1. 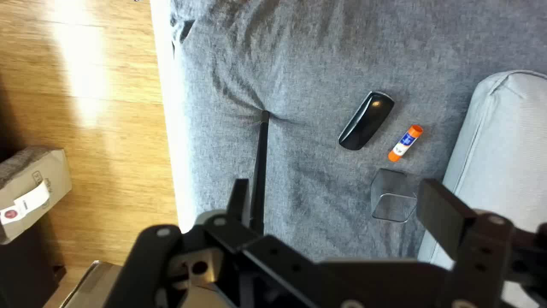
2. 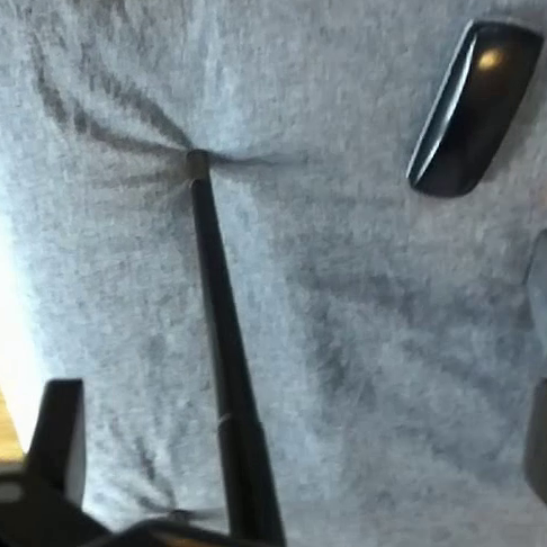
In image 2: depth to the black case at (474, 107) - 68 centimetres.
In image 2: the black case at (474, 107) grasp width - 7 centimetres.
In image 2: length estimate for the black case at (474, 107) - 15 centimetres.
